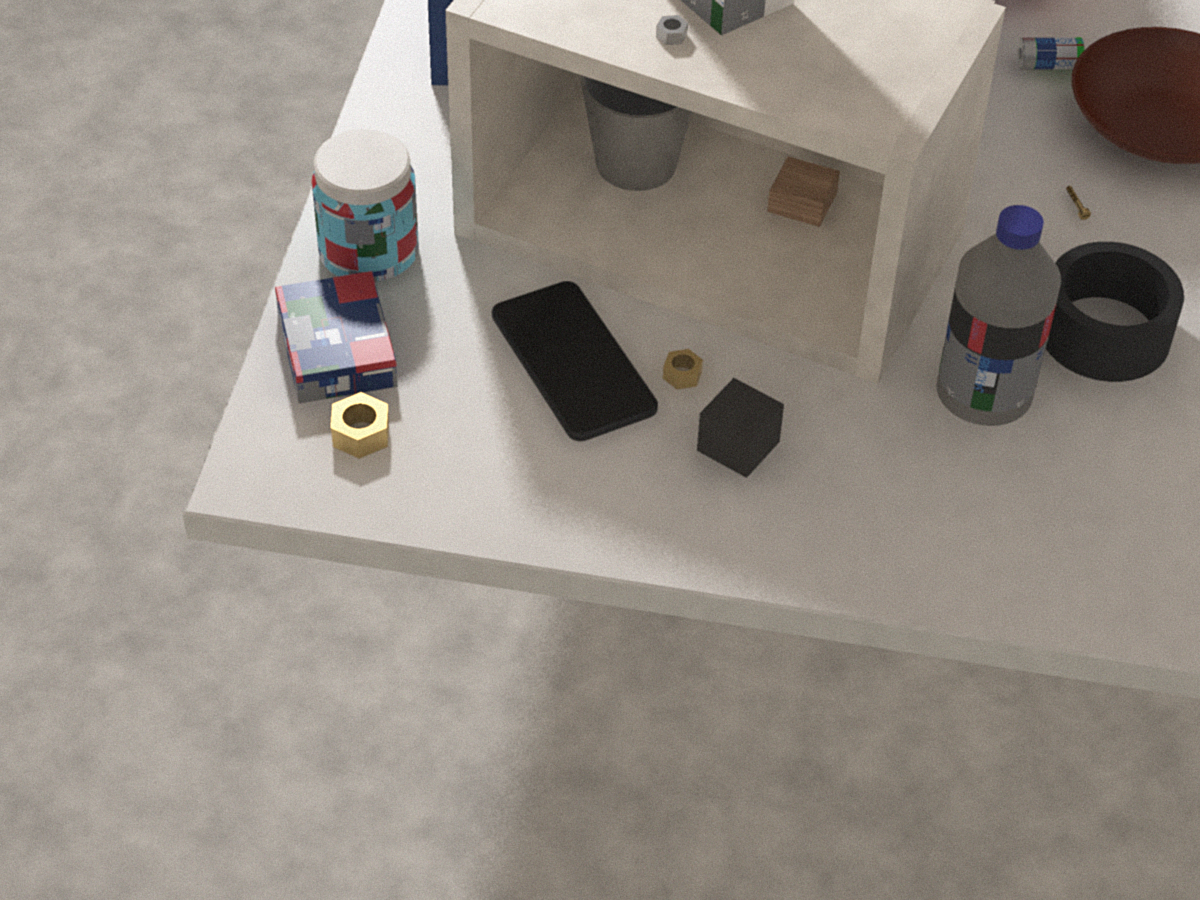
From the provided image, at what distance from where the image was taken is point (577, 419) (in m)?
1.636

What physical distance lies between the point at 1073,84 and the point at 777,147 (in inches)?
9.74

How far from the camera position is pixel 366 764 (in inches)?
94.40

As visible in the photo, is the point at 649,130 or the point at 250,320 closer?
the point at 649,130

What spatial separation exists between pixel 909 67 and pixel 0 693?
131.6cm

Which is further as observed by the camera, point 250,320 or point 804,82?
point 250,320

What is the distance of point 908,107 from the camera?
1.552m

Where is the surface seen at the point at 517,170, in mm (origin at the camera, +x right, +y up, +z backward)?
(-64, 216, -1792)

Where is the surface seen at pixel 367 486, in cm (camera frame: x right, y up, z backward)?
(-16.1, -2.5, -160.2)

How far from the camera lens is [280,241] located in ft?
9.538

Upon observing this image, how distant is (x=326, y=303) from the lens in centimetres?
167.8

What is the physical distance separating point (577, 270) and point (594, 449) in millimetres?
172

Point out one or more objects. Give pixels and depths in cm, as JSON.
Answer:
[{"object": "block", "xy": [803, 191], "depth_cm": 174.6}]

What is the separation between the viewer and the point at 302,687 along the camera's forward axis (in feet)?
8.071

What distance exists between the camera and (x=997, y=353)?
5.235ft

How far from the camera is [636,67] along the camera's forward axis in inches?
61.96

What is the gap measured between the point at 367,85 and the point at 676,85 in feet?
1.323

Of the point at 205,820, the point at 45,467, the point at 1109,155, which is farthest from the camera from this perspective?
the point at 45,467
